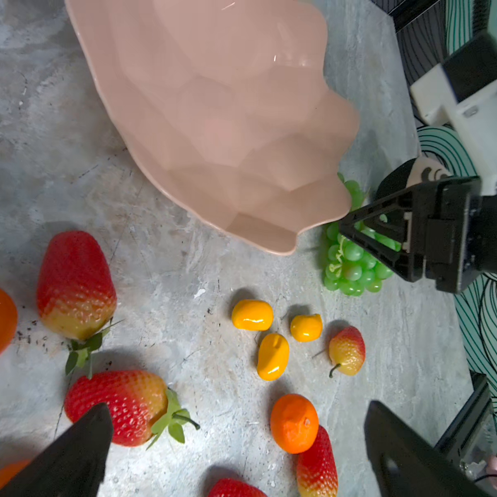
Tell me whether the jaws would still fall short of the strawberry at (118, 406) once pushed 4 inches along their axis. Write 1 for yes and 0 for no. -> 0
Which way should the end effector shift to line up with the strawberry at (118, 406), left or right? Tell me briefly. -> Left, judging by the image.
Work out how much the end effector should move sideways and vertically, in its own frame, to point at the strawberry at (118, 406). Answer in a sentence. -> It's 2.7 inches to the left and 2.2 inches down in the gripper's frame.
